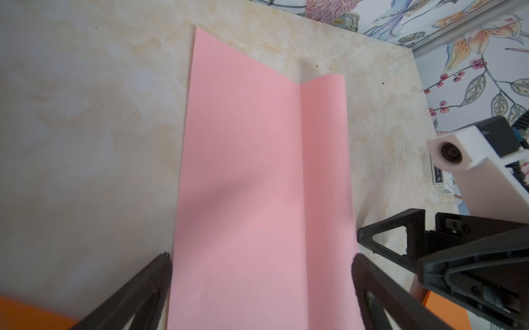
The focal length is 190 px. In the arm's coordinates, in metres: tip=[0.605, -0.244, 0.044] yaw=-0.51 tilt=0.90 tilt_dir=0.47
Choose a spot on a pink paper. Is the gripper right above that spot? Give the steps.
Pink paper: pixel (265, 236)
Spot straight below the gripper: (236, 254)
Error right in the picture ≈ 0.022 m
Error up in the picture ≈ 0.009 m
Picture right, in the arm's axes = (cos(yaw), sin(yaw)) = (cos(-0.51), sin(-0.51)) = (0.873, -0.488)
Picture up, in the arm's axes = (-sin(yaw), cos(yaw)) = (0.488, 0.873)
Move = error right × picture right + error up × picture up = 0.022 × (0.873, -0.488) + 0.009 × (0.488, 0.873) = (0.024, -0.003) m
Target = tip + move = (0.605, -0.244) + (0.024, -0.003) = (0.629, -0.247) m
Length of the move = √(0.024² + (-0.003)²) = 0.024 m
Lined up (within 0.02 m)? 0.024 ≥ 0.02, so no
